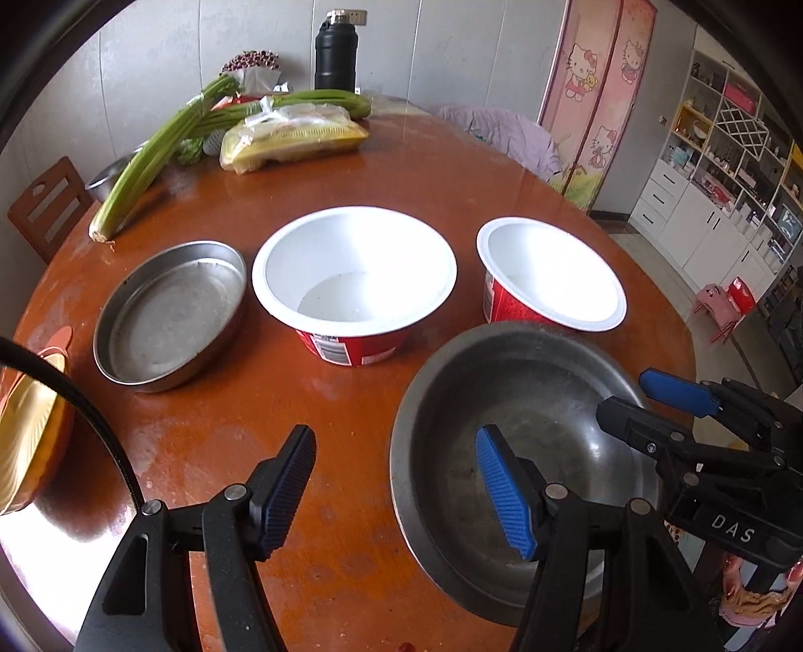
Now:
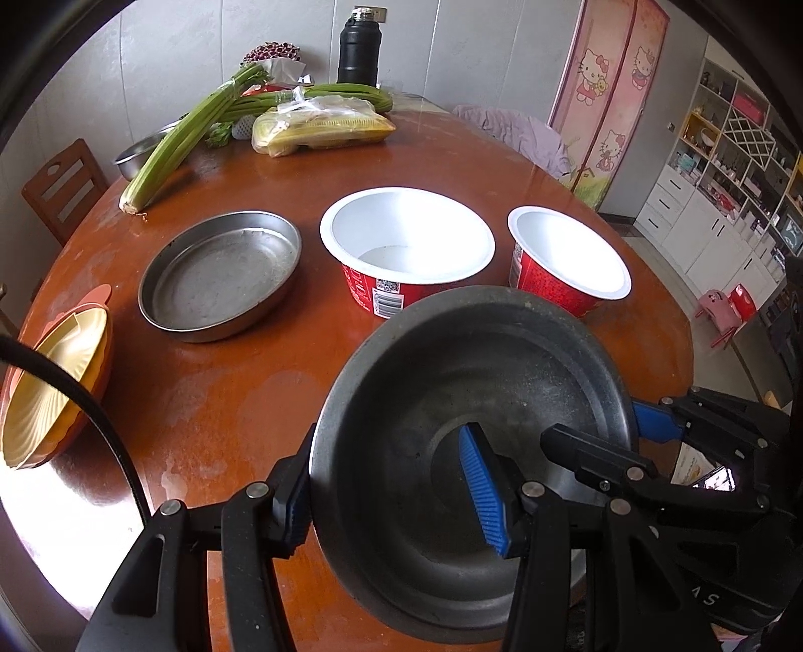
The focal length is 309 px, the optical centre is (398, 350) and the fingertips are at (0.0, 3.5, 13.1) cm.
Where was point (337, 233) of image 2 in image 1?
[273, 270]
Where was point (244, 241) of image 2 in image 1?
[198, 274]
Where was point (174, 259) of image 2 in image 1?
[130, 297]
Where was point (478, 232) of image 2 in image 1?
[440, 255]
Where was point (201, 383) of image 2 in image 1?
[151, 436]
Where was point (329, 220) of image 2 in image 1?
[264, 255]
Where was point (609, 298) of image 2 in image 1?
[596, 327]
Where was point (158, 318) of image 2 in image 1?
[114, 364]
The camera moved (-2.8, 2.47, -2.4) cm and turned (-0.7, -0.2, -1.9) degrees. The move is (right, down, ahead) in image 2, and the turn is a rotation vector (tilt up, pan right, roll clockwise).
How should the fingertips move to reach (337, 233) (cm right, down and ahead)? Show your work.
Same point in image 1: (273, 270)
Lens distortion: too large to triangulate
Estimated depth ≈ 18.4 cm
Right of the camera ≈ -3.9 cm
Down from the camera ≈ -7.5 cm
From the fingertips = (right, down, depth) − fingertips = (-3.9, -7.5, 18.4) − (0.0, 3.5, 13.1) = (-3.9, -11.0, 5.3) cm
Would the fingertips close on that exact spot? no
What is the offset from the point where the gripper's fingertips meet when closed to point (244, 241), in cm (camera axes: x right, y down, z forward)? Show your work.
Same point in image 1: (198, 274)
Lens distortion: too large to triangulate
Estimated depth ≈ 23.7 cm
Right of the camera ≈ -13.7 cm
Down from the camera ≈ -9.7 cm
From the fingertips = (right, down, depth) − fingertips = (-13.7, -9.7, 23.7) − (0.0, 3.5, 13.1) = (-13.7, -13.2, 10.6) cm
Would the fingertips close on that exact spot? no
